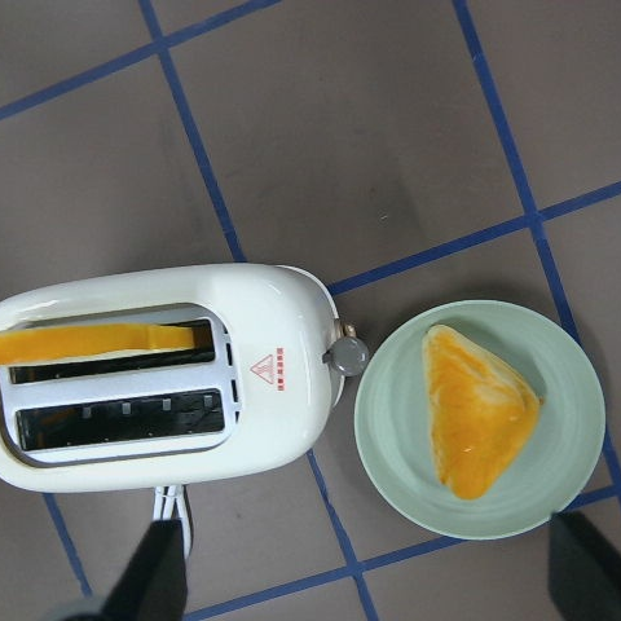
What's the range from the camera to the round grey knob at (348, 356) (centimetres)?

Approx. 36.8 centimetres.

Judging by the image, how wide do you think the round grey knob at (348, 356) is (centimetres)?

Approx. 2.3 centimetres.

